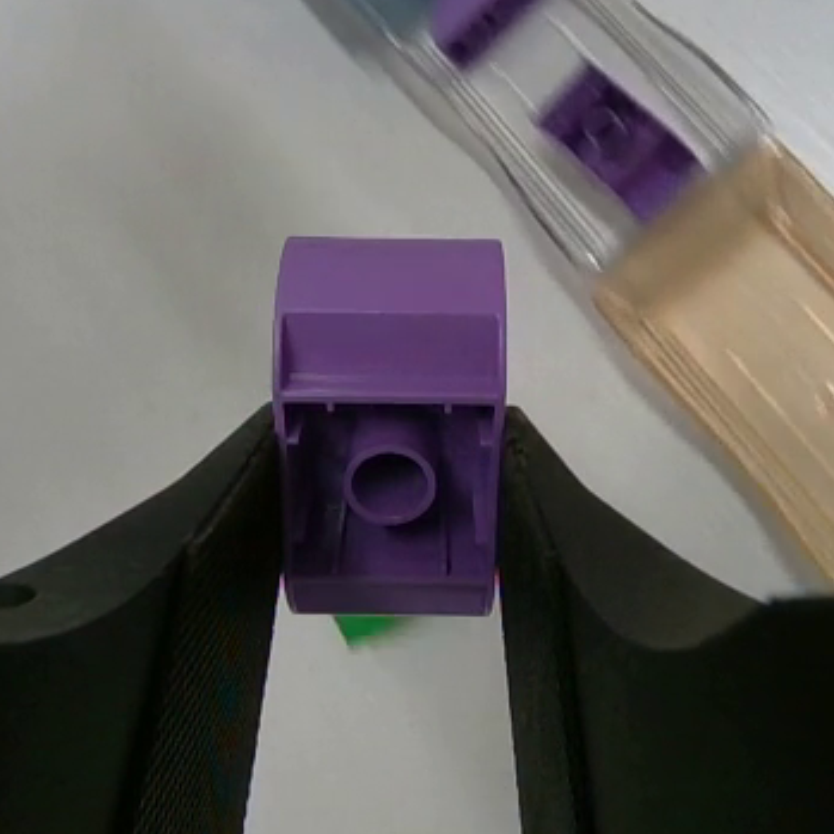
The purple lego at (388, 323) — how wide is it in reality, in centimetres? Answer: ~3.1 centimetres
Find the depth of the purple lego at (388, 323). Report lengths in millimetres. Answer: ~126 millimetres
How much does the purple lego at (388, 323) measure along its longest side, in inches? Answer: ~2.2 inches
